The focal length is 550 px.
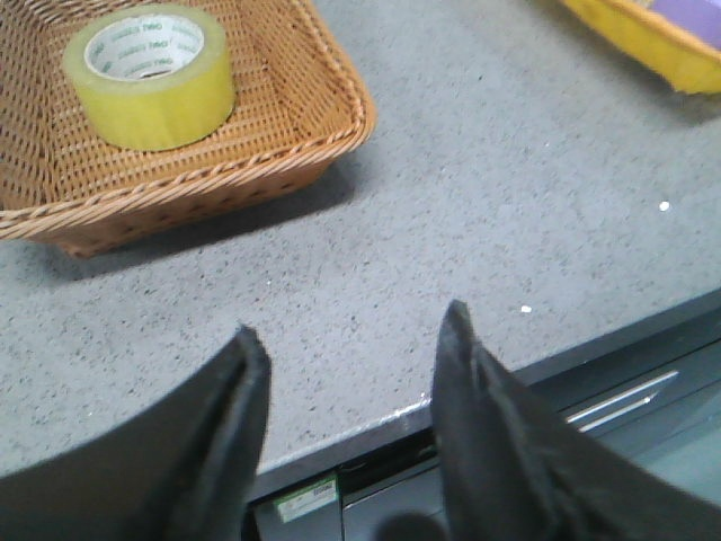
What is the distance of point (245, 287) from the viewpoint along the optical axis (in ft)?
1.129

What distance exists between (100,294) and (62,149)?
0.132 meters

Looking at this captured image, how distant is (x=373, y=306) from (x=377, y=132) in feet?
0.525

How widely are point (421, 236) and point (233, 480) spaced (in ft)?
0.951

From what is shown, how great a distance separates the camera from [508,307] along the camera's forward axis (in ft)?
1.101

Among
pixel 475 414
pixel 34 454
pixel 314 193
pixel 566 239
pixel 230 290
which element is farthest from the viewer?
pixel 314 193

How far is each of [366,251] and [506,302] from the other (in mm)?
94

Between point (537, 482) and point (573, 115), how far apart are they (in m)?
0.423

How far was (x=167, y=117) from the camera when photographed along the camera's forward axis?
0.377 meters

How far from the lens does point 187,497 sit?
0.073m

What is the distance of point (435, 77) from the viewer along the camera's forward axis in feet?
1.575

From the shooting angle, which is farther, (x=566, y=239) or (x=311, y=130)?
(x=311, y=130)

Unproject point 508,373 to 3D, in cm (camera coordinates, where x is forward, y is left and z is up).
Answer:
(9.9, -2.6, -2.3)

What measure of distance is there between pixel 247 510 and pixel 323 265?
14.5cm

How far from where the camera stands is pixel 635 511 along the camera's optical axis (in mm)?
62

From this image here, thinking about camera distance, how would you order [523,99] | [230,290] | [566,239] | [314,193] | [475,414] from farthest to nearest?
[523,99], [314,193], [566,239], [230,290], [475,414]

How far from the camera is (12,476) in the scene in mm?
65

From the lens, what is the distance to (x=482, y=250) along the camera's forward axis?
36.2cm

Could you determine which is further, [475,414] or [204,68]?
[204,68]

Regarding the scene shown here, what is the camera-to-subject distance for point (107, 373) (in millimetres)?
309

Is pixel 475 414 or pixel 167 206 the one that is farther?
pixel 167 206

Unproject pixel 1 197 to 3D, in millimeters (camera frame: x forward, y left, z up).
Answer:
(322, 208, 28)

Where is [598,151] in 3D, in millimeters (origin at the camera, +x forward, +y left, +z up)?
(419, -179, 71)
